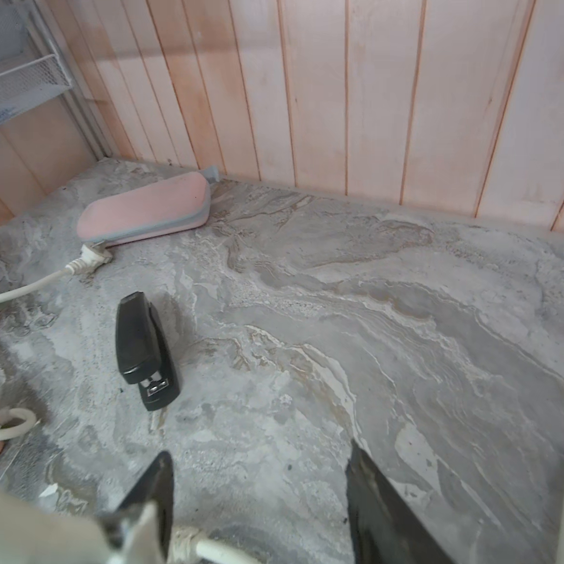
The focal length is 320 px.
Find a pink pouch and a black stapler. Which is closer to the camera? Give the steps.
Pink pouch: pixel (144, 215), depth ≈ 39.6 cm
Black stapler: pixel (139, 340), depth ≈ 25.0 cm
Compare the depths: 25.0 < 39.6
Answer: black stapler
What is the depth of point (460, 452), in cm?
19.2
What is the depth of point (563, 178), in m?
0.28
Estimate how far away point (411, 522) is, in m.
0.07
